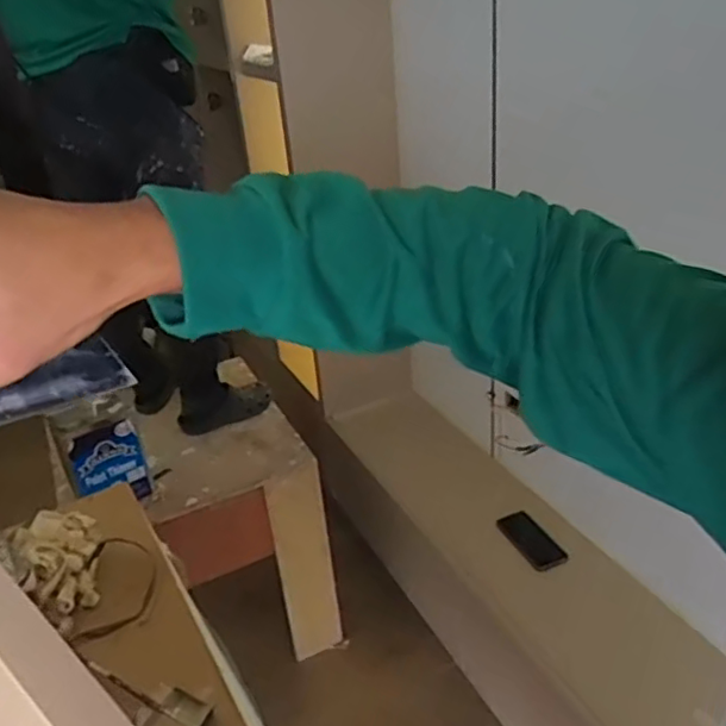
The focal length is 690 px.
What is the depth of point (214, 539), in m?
1.605
